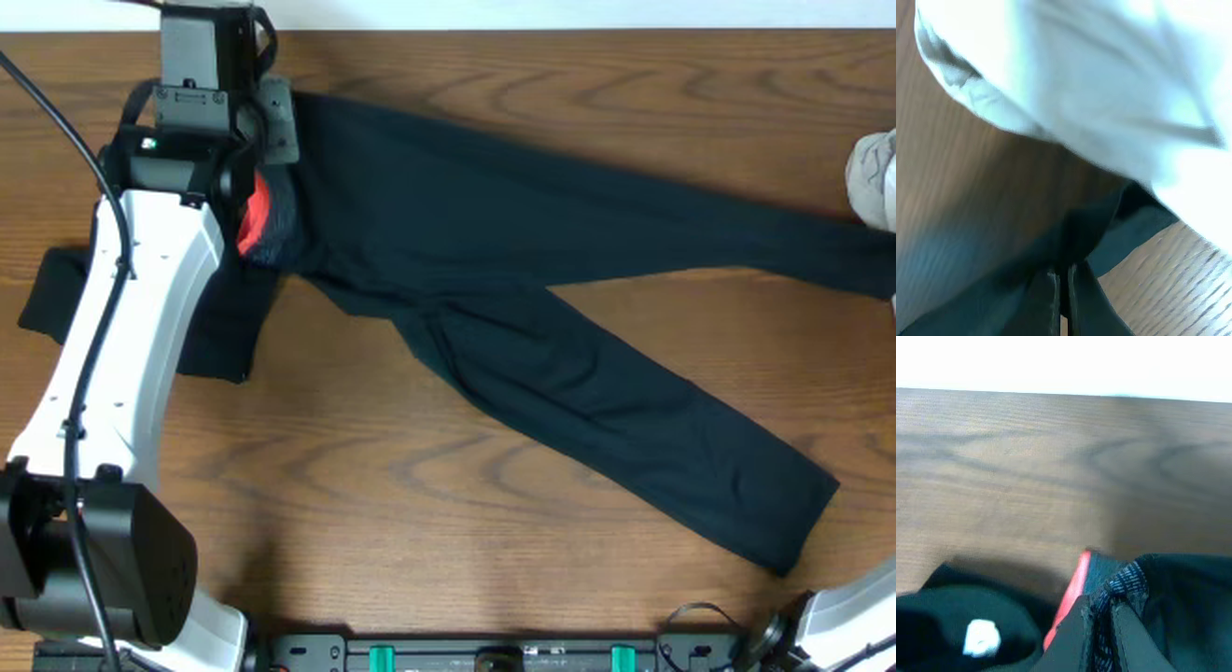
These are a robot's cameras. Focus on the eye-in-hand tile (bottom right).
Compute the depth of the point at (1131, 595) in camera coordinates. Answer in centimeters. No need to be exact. 10 cm
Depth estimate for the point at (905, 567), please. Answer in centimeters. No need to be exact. 37 cm
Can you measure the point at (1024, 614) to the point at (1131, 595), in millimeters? 189 mm
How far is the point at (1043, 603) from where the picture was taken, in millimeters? 319 mm
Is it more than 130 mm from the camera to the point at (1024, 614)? yes
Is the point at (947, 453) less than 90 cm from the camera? yes
